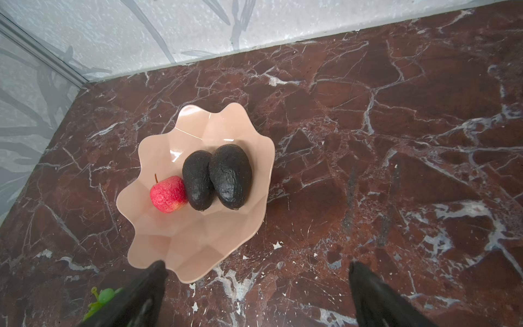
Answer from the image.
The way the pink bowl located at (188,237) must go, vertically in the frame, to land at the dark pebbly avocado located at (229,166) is up.
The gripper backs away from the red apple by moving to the right.
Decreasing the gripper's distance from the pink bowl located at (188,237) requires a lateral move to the left.
